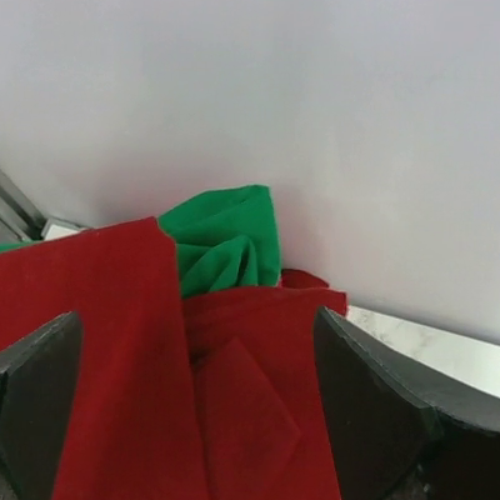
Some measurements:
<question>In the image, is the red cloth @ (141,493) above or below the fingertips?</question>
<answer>below</answer>
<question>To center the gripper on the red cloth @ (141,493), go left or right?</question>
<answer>left</answer>
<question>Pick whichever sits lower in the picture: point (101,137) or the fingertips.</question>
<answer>the fingertips</answer>
